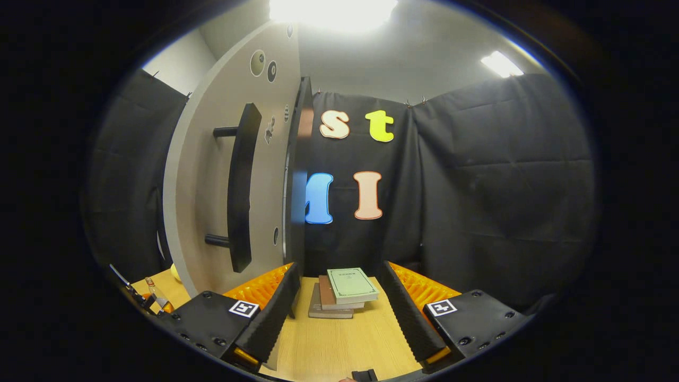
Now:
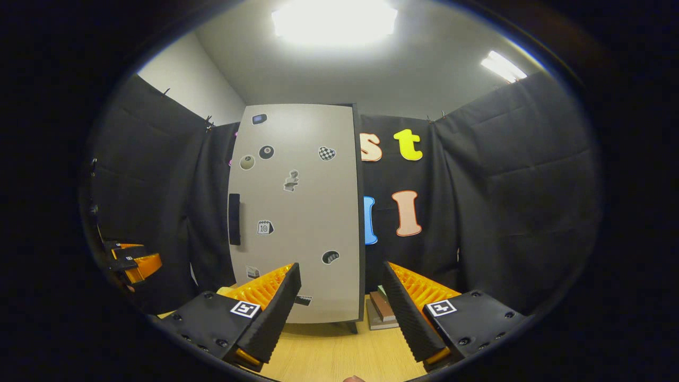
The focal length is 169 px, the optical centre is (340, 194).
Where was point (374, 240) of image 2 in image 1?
[329, 220]
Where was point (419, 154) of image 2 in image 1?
[390, 135]
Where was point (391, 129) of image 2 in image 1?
[364, 109]
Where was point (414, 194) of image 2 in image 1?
[378, 176]
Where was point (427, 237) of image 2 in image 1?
[387, 223]
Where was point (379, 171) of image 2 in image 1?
[343, 148]
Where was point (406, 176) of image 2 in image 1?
[371, 157]
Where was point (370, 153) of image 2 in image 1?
[336, 130]
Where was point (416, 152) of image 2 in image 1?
[387, 133]
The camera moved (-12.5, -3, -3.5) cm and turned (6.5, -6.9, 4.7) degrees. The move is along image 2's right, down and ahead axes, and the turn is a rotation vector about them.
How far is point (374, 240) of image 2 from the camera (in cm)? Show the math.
Same point in image 1: (329, 220)
Lens distortion: too large to triangulate
Depth ≈ 89.3 cm
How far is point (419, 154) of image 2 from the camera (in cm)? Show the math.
Same point in image 1: (390, 135)
Lens distortion: too large to triangulate
Depth ≈ 102.6 cm
